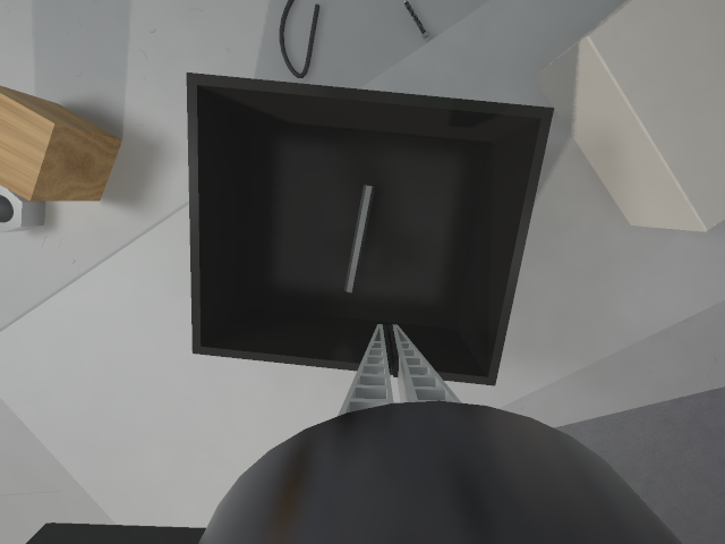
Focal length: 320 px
checking depth order, the box at pixel (650, 109) or the bolt at pixel (416, 19) nearer the camera? Answer in JSON.
Answer:
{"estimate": "box"}
Which of the two, the nut at pixel (23, 212) or the cube at pixel (52, 151), is further from the camera? Answer in JSON.
Answer:
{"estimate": "nut"}
how far away is the bin at pixel (305, 211) from the camera in this shot
Answer in inches. Answer in JSON.
Answer:
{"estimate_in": 9.2}
